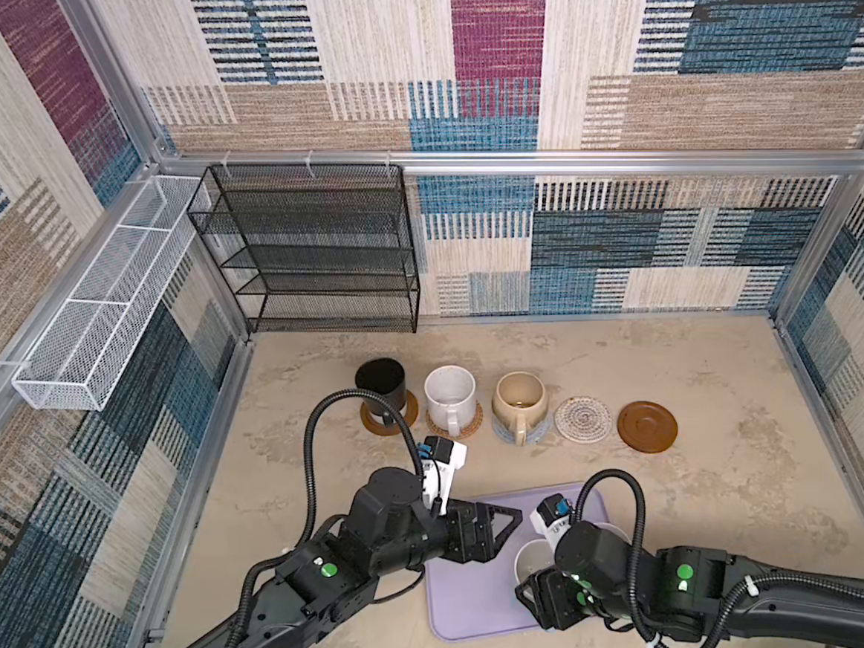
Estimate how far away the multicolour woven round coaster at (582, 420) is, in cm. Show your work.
True span ≈ 10.7 cm
Endpoints: (562, 400), (602, 441)
Span in pixels = √((602 - 562)² + (441 - 400)²) = 57 px
Focal length ≈ 560 px
Distance = focal length · true span / span in pixels = 560 · 10.7 / 57 = 105.1 cm
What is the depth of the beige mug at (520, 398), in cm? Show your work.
True span ≈ 10.8 cm
Endpoints: (503, 373), (536, 423)
Span in pixels = √((536 - 503)² + (423 - 373)²) = 60 px
Distance = focal length · true span / span in pixels = 560 · 10.8 / 60 = 100.8 cm
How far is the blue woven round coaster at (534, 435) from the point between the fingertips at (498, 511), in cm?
30.2
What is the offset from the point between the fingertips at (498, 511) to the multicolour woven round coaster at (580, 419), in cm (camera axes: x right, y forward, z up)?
15.8, 30.4, 9.8
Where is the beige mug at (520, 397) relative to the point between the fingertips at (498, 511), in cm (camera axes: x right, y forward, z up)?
4.4, 28.5, 14.1
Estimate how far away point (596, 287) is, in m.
1.211
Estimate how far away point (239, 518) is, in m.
0.952
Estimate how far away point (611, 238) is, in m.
1.123
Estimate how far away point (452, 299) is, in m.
1.227
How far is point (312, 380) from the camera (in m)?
1.145
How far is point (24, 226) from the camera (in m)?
0.693
